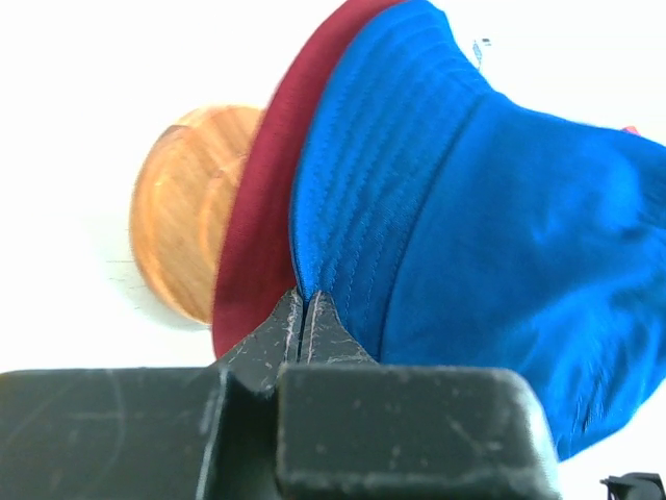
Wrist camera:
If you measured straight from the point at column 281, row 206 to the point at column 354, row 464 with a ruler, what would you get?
0.119 meters

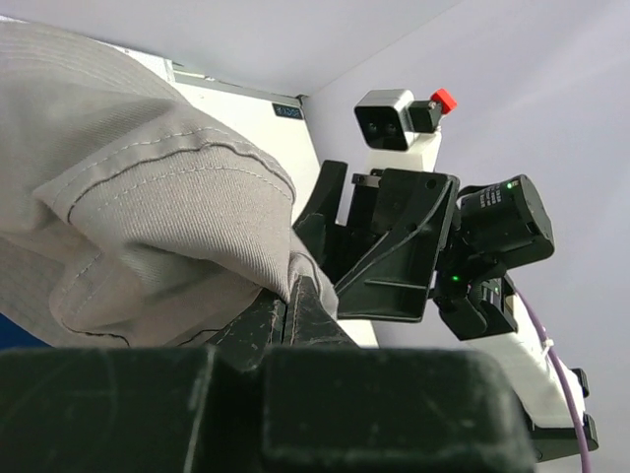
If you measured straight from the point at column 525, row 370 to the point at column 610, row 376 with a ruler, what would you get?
0.493 meters

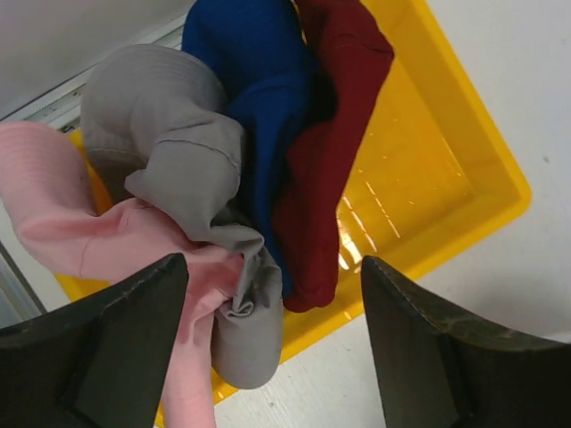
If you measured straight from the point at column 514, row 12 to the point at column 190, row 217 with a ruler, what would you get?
0.379 meters

